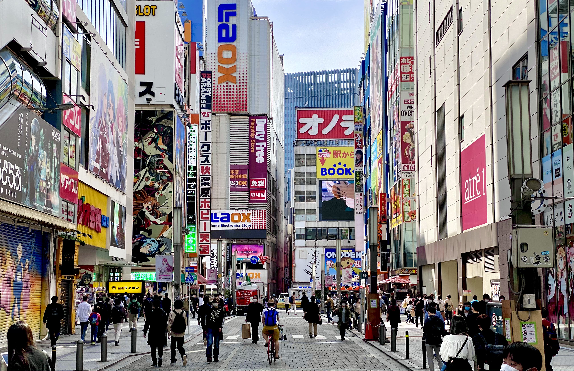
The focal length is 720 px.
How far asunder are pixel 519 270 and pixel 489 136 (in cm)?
2856

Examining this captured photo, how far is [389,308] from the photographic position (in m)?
27.5

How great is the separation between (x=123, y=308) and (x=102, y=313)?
0.82m

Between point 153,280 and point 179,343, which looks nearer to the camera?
point 179,343

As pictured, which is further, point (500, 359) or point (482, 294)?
point (482, 294)

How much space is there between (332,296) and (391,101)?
19592 mm

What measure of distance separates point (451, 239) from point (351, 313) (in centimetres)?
1369

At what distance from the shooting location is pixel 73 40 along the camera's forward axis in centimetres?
3092

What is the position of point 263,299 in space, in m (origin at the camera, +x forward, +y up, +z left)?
(40.97, -6.42, 1.32)

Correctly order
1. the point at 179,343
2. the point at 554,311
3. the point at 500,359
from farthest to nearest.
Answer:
the point at 554,311 > the point at 179,343 > the point at 500,359

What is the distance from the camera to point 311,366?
18609 millimetres

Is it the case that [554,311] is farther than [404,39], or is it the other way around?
[404,39]

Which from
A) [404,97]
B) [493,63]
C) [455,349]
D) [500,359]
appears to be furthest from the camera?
[404,97]

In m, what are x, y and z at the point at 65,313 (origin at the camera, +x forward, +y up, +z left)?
(31.44, -5.57, 9.62)

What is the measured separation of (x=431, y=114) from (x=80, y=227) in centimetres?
2834

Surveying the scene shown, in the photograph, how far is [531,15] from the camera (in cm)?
2998

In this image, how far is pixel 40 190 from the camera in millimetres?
24406

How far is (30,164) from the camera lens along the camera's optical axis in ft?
76.8

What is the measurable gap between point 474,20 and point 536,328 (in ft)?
111

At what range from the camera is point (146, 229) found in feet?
220

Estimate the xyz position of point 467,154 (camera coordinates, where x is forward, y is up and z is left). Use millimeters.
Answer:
(42406, 1792, -10545)

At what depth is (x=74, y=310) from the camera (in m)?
32.4

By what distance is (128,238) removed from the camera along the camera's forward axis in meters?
45.8
